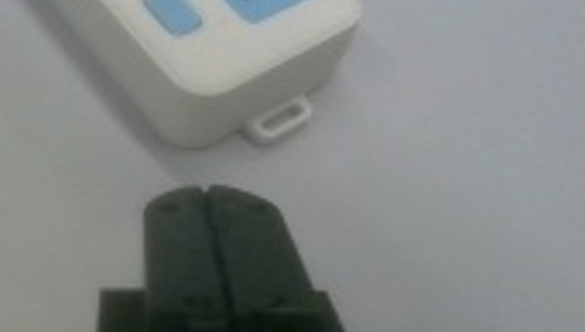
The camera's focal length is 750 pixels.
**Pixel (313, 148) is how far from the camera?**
From where the picture was taken, pixel (313, 148) is about 0.242 metres away.

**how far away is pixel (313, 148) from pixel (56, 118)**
The 3D distance between pixel (56, 118) and pixel (313, 148) comes to 0.081 metres.

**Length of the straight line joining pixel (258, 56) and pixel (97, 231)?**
As the crow flies, pixel (258, 56) to pixel (97, 231) is 0.068 metres.

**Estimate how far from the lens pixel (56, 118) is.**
Pixel (56, 118) appears at a camera distance of 0.224 metres.

